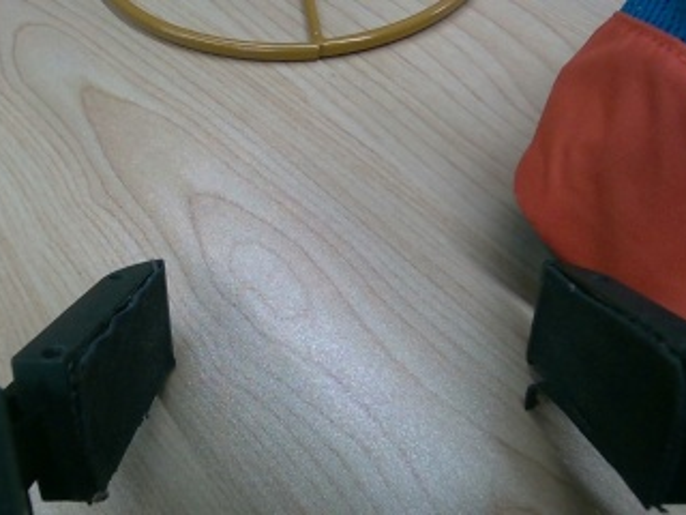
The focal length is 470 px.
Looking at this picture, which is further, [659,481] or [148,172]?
[148,172]

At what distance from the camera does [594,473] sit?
0.306 feet

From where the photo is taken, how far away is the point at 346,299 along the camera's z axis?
0.355 ft

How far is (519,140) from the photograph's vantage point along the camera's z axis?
0.444ft

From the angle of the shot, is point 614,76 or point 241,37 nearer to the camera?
point 614,76

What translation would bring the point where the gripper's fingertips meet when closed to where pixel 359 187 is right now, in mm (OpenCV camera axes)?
(3, -25, 11)

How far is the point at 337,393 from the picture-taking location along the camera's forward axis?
97 millimetres

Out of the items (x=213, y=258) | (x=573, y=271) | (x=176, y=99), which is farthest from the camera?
(x=176, y=99)

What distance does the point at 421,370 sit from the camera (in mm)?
101

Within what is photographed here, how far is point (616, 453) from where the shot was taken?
7.1 centimetres

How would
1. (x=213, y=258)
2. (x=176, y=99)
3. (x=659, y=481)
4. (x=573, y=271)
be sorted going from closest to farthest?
1. (x=659, y=481)
2. (x=573, y=271)
3. (x=213, y=258)
4. (x=176, y=99)

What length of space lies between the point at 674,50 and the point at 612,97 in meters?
0.01

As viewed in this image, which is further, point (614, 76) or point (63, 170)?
point (63, 170)

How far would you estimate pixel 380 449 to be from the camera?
0.09 m

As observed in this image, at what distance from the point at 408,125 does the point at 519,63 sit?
4.7 cm

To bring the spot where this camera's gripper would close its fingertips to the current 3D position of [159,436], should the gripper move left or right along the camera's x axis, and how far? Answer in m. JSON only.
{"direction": "left", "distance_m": 0.037}

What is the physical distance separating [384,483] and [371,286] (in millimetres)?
42

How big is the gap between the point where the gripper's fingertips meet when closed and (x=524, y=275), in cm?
4.2

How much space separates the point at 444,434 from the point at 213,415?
0.05 metres

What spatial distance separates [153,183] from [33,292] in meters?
0.04

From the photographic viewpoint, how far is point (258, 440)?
92mm

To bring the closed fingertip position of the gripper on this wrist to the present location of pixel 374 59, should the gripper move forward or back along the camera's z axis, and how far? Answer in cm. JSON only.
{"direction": "forward", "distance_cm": 3.7}

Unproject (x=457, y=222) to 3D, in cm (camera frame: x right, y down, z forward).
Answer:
(2.9, -0.9, 12.0)

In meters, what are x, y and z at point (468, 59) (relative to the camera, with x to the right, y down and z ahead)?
(0.040, -0.063, 0.151)

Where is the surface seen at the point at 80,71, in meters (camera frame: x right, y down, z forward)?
(-0.083, -0.059, 0.140)

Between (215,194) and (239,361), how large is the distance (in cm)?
4.6

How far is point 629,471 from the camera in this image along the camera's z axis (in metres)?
0.07
